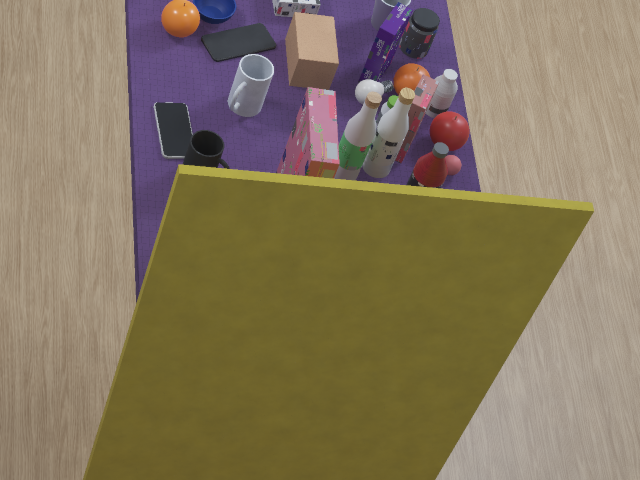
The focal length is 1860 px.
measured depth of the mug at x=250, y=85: 3.77 m
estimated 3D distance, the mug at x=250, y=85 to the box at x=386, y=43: 0.31 m
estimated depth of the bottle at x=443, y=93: 3.92 m
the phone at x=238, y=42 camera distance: 3.96 m
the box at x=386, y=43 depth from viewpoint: 3.88 m
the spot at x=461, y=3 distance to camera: 5.60 m
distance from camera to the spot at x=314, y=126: 3.47 m
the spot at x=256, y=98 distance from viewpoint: 3.81 m
